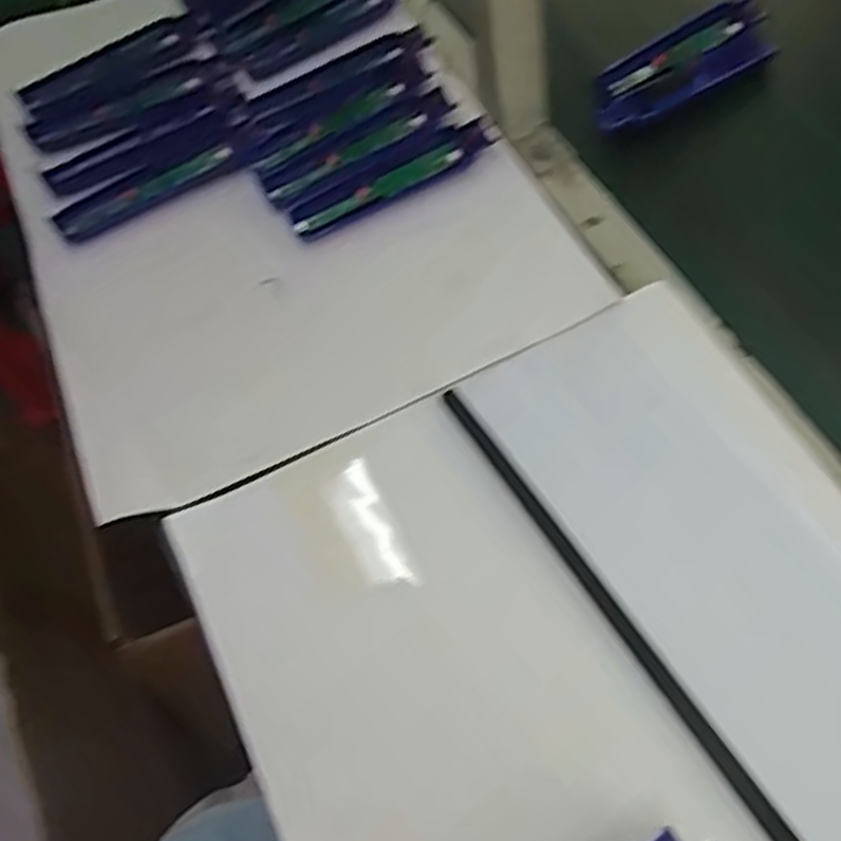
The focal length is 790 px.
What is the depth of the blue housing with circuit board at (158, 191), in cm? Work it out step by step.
Edges: (58, 230), (239, 142)
Real span ≈ 15.9 cm
Span in pixels = √((239 - 58)² + (230 - 142)²) = 201 px
Depth = focal length × real span / span in pixels = 790 × 15.9 / 201 = 62.5 cm
